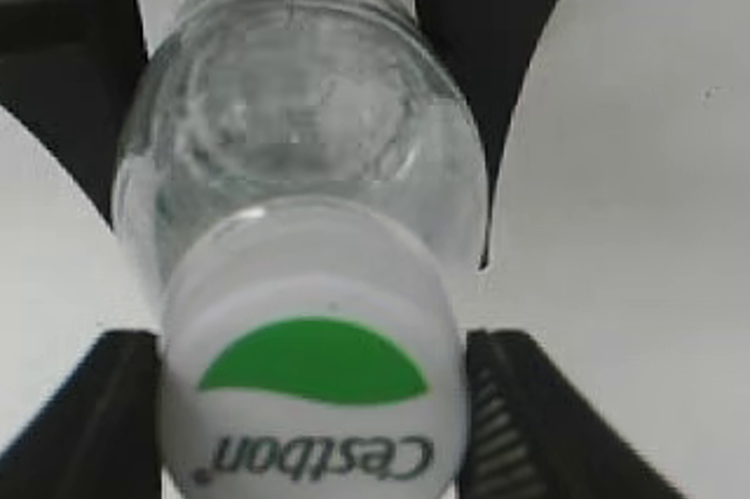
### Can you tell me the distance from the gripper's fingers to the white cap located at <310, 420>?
approx 0.4 in

